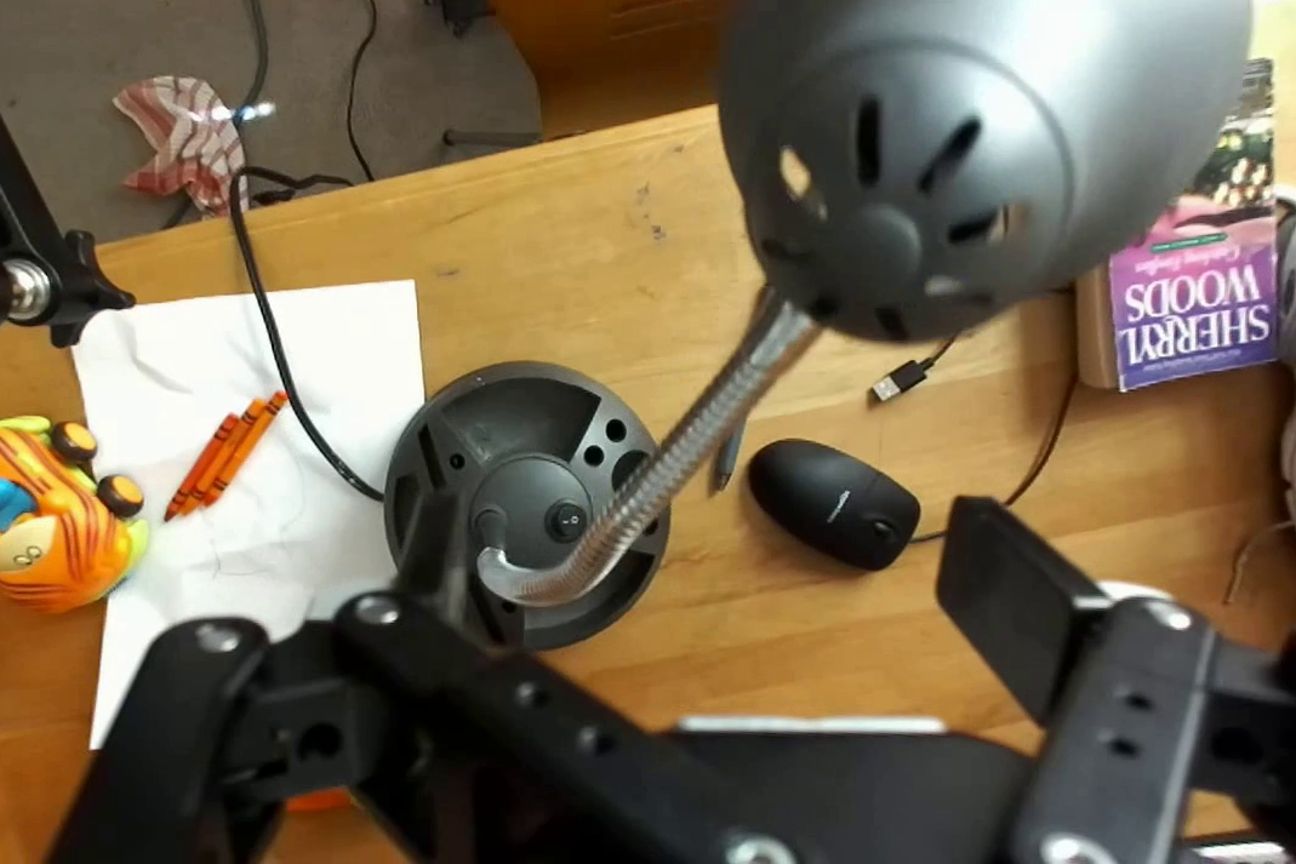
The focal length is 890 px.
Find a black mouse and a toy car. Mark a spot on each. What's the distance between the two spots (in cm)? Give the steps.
Black mouse: at (834, 503), depth ≈ 52.7 cm
Toy car: at (45, 513), depth ≈ 51.0 cm
Gap in the image plane ≈ 45.8 cm
Depth gap = 52.7 - 51.0 = 1.7 cm
Straight-line distance = √(gap in the image plane² + depth gap²) = √(45.8² + 1.7²) = 45.8 cm
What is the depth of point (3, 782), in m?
0.585
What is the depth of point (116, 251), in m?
0.546
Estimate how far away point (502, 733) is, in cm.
8.6
